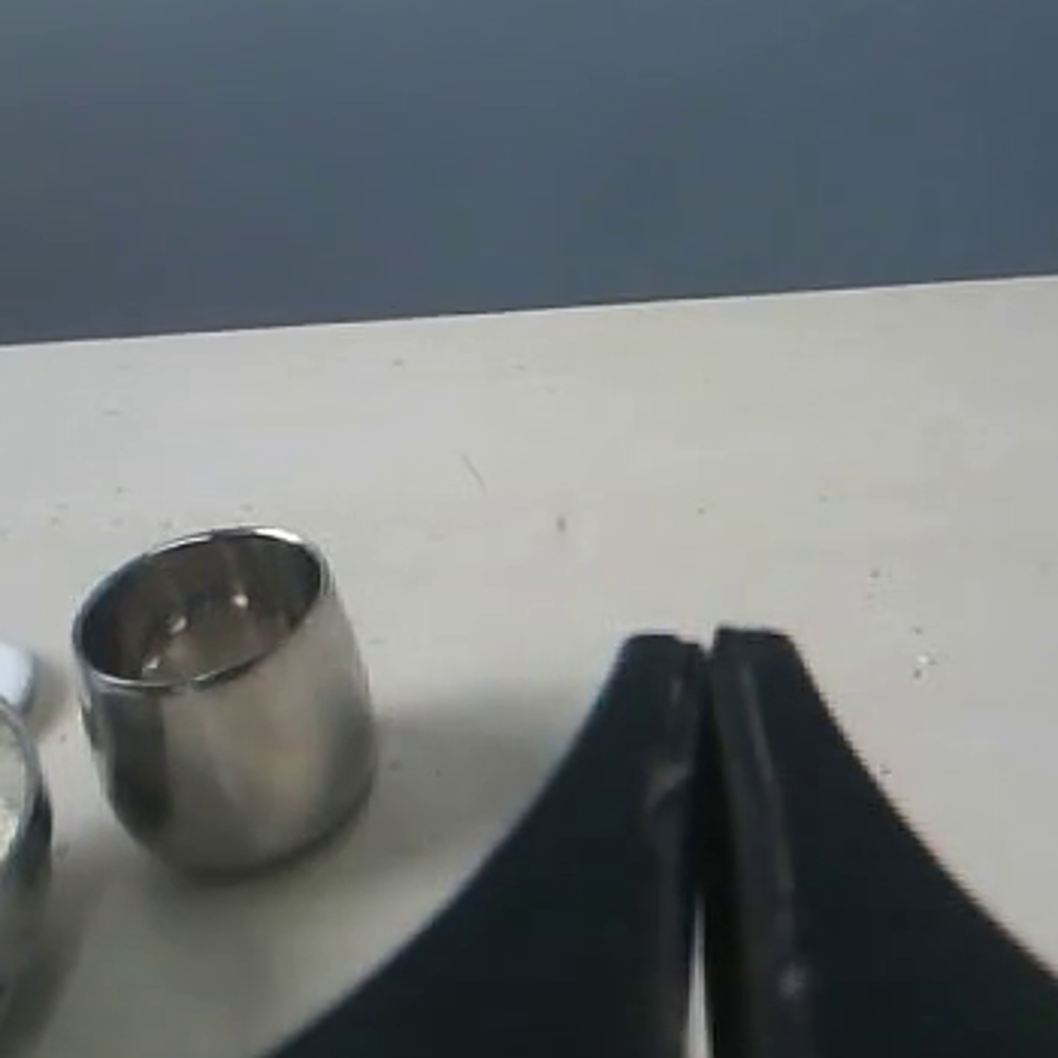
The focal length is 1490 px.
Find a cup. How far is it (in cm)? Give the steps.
Location: (222, 672)
Edge pixels: (176, 543), (276, 860)
Size in the image = sqrt((276 - 176)**2 + (860 - 543)**2) = 332 px
Real size ~ 9.2 cm
Depth = focal length * real size / size in the image = 1490 * 9.2 / 332 = 41.3 cm
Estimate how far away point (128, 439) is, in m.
0.631
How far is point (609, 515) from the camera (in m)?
0.554
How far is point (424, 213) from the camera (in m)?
0.942
